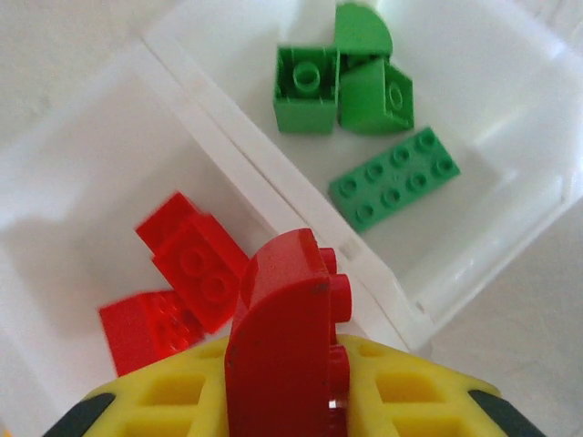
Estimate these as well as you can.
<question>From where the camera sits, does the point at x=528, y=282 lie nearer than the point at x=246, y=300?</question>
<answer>no</answer>
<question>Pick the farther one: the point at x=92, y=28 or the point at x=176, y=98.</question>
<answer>the point at x=92, y=28</answer>
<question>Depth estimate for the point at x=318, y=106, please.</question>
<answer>7 inches</answer>
